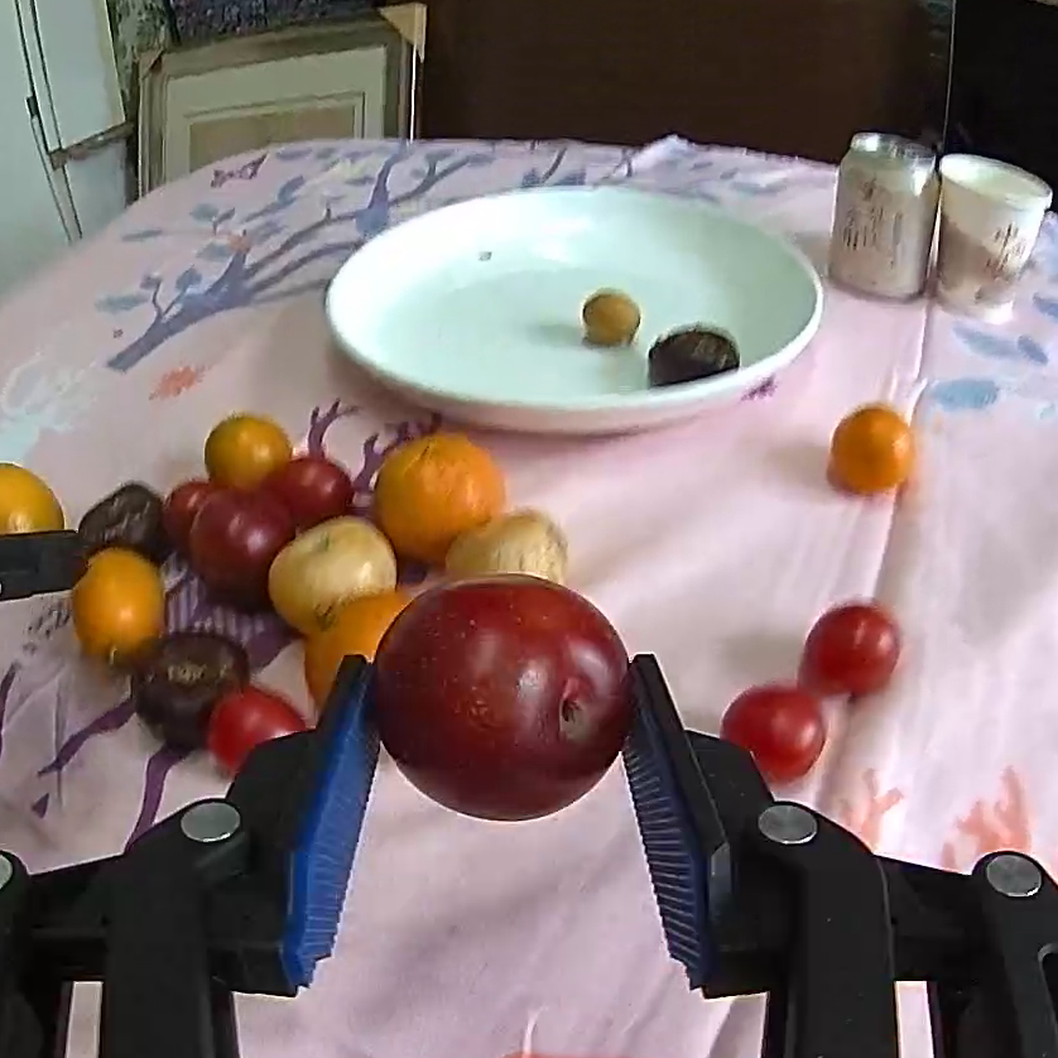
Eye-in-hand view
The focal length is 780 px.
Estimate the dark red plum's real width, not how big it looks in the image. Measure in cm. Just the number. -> 3.7
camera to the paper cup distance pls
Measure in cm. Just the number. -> 36.7
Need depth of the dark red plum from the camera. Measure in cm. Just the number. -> 10.1
